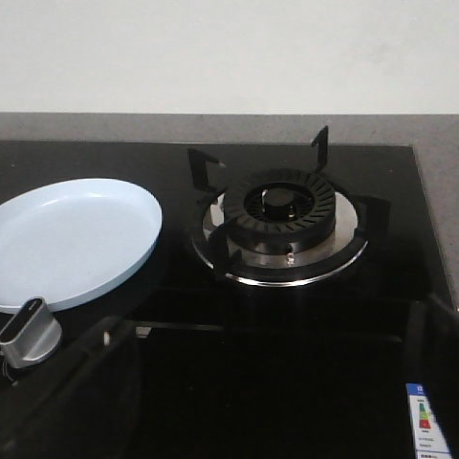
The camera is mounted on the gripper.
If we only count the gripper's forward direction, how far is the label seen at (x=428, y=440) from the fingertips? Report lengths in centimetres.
13.0cm
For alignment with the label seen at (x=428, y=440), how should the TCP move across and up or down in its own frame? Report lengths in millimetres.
96mm right / 161mm down
